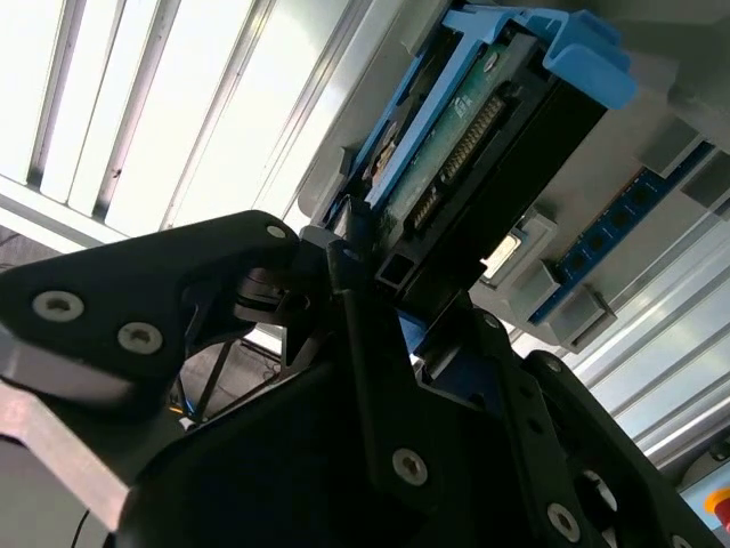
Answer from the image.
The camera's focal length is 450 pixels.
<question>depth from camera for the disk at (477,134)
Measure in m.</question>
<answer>0.100 metres</answer>
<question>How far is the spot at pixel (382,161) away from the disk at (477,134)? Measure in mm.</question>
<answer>76 millimetres</answer>
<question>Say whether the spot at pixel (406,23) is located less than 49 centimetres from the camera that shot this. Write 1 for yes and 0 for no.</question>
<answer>1</answer>
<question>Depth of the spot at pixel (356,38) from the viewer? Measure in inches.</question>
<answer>8.9 inches</answer>
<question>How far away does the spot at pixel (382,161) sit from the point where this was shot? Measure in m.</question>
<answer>0.174 metres</answer>
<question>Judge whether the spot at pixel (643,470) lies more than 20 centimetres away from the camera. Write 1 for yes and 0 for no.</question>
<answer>0</answer>
